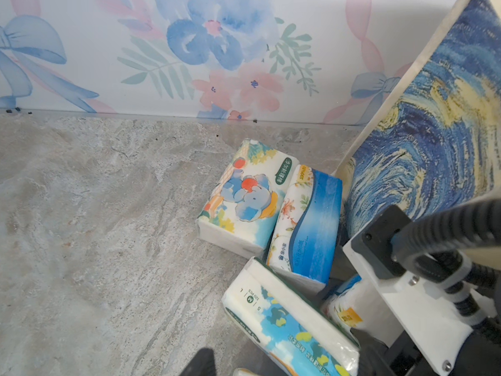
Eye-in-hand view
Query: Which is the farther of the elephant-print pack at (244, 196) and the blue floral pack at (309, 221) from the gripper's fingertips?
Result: elephant-print pack
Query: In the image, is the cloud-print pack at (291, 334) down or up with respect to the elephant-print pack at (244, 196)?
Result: down
